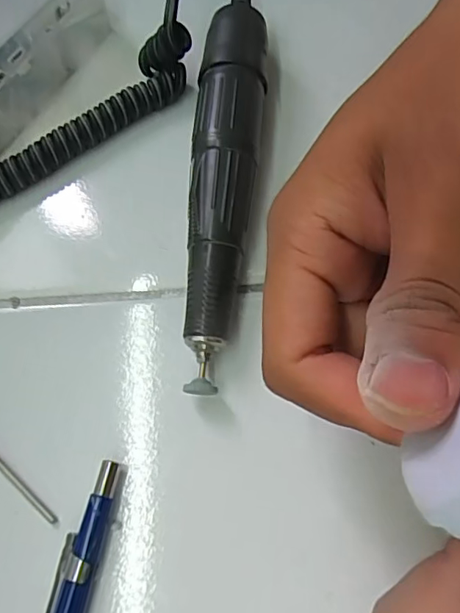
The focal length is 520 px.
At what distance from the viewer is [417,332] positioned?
11.1 cm

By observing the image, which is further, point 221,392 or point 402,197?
point 221,392

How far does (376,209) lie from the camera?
0.131 meters

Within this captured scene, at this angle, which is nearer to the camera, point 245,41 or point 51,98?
point 245,41

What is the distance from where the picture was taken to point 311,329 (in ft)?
0.435

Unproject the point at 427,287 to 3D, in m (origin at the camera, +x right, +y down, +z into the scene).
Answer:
(0.044, -0.004, 0.115)

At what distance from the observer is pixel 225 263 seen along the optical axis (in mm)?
184

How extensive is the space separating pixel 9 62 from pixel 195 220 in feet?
0.336

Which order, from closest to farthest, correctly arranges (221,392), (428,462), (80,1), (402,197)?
(428,462) < (402,197) < (221,392) < (80,1)

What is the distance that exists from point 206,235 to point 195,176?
23 mm

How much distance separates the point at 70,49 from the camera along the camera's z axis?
9.23 inches

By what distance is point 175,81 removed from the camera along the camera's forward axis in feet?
0.723

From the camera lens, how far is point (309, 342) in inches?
5.21

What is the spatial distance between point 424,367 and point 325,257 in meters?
0.039

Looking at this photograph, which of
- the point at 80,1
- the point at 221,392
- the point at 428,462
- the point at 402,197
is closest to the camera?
the point at 428,462

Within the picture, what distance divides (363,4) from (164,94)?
0.117 meters

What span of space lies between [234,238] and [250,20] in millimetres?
100

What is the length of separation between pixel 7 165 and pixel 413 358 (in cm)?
17.7

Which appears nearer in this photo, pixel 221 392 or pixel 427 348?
pixel 427 348

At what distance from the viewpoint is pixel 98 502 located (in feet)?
0.554

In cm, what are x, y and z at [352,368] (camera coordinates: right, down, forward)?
(3.1, 1.5, 13.3)

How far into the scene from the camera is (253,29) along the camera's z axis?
21.0cm

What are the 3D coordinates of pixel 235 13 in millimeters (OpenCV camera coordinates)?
(2, -122, 208)
